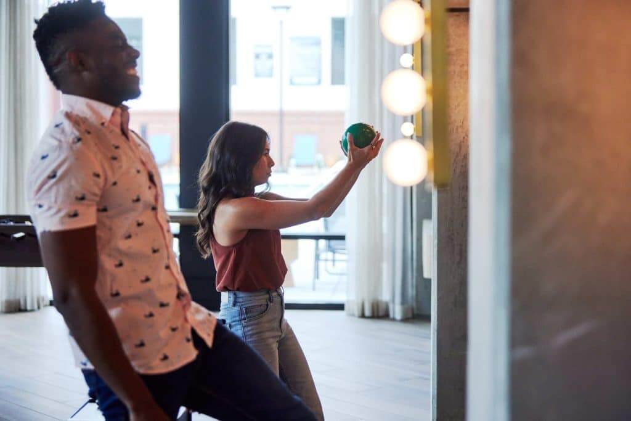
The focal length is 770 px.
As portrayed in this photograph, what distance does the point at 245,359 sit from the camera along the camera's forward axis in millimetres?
1528

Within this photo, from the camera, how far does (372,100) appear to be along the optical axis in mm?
5543

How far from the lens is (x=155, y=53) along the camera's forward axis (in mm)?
5988

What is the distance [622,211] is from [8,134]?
5.55 m

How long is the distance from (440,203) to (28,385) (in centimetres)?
241

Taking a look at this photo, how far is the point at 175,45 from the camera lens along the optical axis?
596cm

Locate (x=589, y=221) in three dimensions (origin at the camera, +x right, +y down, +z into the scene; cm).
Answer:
(35, 1, 99)

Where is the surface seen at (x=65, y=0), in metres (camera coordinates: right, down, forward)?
(-0.46, -0.39, 1.43)

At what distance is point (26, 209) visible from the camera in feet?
19.0

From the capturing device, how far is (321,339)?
4.85m

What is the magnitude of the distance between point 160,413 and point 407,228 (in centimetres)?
433

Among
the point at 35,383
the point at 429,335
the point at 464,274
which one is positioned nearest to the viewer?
the point at 464,274

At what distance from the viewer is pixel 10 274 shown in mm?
5793

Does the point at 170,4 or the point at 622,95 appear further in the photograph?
the point at 170,4

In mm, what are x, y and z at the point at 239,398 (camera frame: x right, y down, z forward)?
(-149, 369, 1510)

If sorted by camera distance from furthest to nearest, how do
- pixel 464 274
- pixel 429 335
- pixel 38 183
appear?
pixel 429 335
pixel 464 274
pixel 38 183

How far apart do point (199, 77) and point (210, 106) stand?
241 millimetres

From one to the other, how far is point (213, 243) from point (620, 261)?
1547 millimetres

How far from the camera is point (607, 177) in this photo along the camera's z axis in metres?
0.99

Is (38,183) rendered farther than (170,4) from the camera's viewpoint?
No

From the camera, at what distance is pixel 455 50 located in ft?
7.90

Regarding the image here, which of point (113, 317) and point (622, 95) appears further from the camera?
point (113, 317)

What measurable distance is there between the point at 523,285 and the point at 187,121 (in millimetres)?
5125
